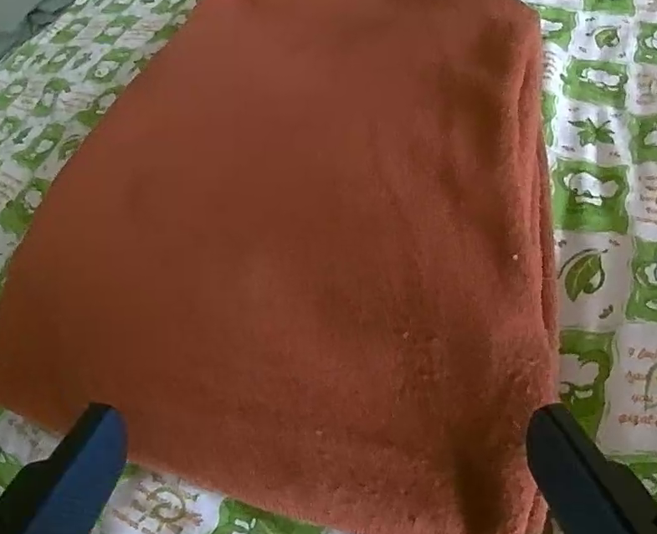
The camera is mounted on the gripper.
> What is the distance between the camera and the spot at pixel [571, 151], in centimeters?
Roughly 23.6 cm from the viewpoint.
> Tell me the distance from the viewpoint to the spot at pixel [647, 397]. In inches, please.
That's 6.0 in.
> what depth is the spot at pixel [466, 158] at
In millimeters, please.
I'd say 184 mm.
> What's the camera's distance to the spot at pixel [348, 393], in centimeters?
15.1 cm or so.
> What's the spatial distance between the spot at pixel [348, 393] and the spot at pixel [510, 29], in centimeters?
It comes to 18.0 cm.
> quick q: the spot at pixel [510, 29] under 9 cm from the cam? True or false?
False
